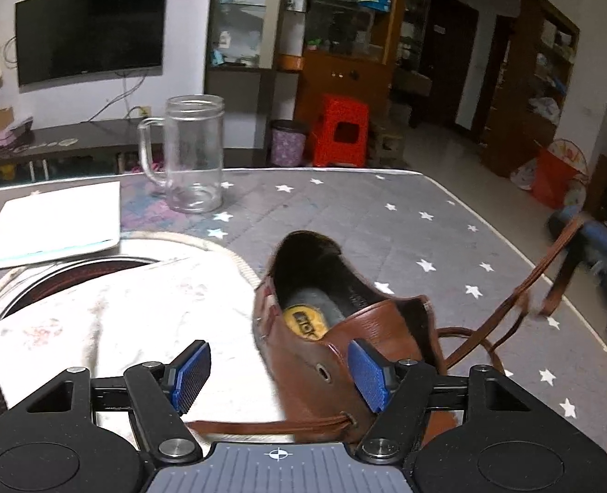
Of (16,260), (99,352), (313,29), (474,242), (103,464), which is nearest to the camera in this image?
(103,464)

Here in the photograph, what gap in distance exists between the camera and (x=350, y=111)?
2105 mm

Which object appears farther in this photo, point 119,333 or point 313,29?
point 313,29

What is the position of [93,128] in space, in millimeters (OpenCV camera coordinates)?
(-1297, -762, 1784)

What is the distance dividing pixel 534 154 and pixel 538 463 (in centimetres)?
404.1

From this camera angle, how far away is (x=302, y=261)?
0.271 meters

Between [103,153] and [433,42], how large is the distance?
4.155 metres

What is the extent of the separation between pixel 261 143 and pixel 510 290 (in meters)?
2.008

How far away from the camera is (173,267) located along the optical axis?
33.4cm

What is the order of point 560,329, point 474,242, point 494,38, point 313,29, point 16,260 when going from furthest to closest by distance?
point 494,38, point 313,29, point 474,242, point 560,329, point 16,260

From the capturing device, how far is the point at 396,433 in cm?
6.4

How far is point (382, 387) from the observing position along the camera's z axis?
0.096 metres

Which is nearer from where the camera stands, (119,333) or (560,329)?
(119,333)

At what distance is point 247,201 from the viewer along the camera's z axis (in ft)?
1.549

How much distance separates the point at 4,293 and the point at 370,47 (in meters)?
2.638

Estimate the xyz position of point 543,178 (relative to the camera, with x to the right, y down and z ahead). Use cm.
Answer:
(248.8, -72.9, 289.4)

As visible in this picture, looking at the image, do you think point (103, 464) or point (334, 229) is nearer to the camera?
point (103, 464)

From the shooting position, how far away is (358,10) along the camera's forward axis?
83.45 inches

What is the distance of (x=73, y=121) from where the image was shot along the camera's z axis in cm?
184.7

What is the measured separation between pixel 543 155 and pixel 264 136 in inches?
112.34

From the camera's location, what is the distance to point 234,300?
308 millimetres

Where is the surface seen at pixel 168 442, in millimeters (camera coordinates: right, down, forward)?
(-27, 39, 58)

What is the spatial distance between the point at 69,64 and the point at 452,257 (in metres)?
2.336
